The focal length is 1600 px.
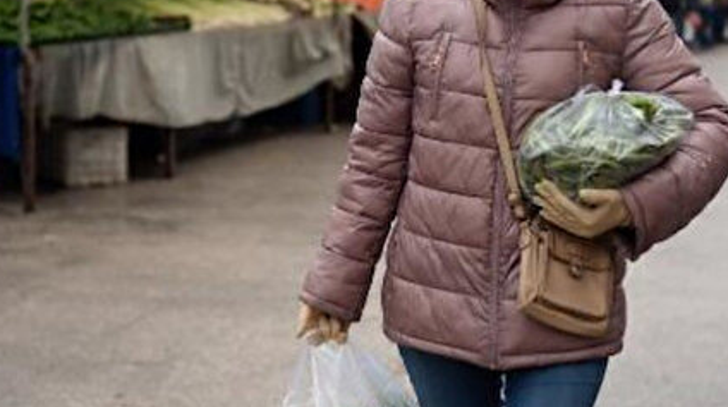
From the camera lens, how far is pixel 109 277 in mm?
7932

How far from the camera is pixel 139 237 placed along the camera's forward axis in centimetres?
890

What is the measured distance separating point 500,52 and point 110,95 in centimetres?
740

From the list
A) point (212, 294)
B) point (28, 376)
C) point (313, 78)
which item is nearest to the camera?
point (28, 376)

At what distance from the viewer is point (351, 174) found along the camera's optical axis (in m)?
3.32

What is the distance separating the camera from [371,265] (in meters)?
3.35

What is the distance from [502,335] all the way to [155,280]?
491cm

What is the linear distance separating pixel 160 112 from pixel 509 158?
7.78m

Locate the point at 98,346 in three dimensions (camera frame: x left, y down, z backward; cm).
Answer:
(110, 59, -668)

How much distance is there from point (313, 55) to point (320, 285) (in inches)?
395

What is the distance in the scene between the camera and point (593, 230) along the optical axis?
298 cm

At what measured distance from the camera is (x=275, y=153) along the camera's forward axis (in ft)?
40.6

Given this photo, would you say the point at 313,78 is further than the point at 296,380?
Yes

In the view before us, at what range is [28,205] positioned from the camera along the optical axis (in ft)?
31.1

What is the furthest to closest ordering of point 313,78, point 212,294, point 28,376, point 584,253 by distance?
point 313,78
point 212,294
point 28,376
point 584,253

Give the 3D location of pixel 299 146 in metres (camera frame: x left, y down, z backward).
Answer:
(0.52, -0.45, -12.82)

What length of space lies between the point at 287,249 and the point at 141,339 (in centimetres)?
199

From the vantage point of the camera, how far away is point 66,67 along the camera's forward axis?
9936 millimetres

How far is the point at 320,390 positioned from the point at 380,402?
0.46 feet

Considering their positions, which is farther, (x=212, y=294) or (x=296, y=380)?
(x=212, y=294)

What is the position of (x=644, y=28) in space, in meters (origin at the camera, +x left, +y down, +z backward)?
(-0.56, -0.35, -3.18)

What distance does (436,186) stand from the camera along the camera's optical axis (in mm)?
3214
